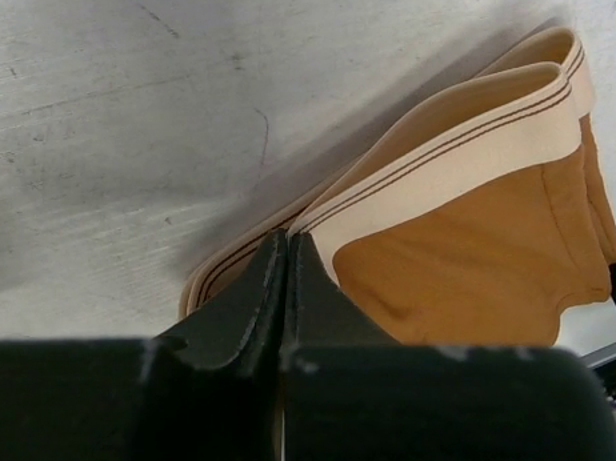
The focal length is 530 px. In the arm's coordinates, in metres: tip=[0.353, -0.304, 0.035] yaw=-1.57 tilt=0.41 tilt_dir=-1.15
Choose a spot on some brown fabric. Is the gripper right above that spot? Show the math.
Brown fabric: at (488, 268)
Spot straight below the gripper: (274, 197)
Offset right in the picture ≈ 0.090 m
Offset up in the picture ≈ -0.065 m
Picture right, in the arm's axes = (cos(yaw), sin(yaw)) = (cos(-1.57), sin(-1.57)) = (0.001, -1.000)
Picture up, in the arm's axes = (-sin(yaw), cos(yaw)) = (1.000, 0.001)
Move = offset right · picture right + offset up · picture up = 0.090 · (0.001, -1.000) + (-0.065) · (1.000, 0.001) = (-0.065, -0.090) m
Target = tip + move = (0.353, -0.304) + (-0.065, -0.090) = (0.288, -0.394) m
Distance to move = √((-0.065)² + (-0.090)²) = 0.111 m
Lined up (within 0.02 m)? 0.111 ≥ 0.02, so no
